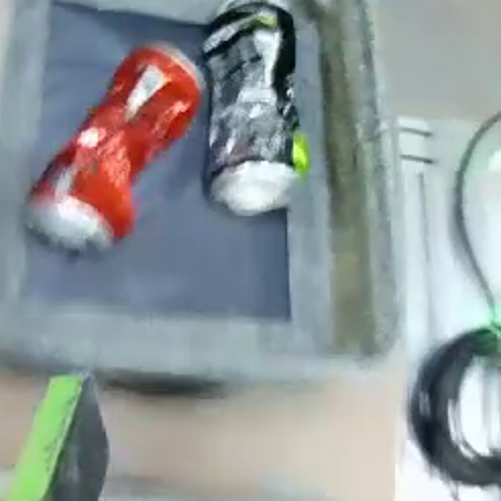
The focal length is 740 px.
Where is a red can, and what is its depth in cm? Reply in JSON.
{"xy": [78, 202], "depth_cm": 38.5}
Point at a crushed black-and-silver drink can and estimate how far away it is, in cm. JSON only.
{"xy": [255, 139], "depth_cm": 41.9}
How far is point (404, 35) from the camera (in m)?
1.748
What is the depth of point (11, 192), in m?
0.417
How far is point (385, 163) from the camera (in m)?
0.403
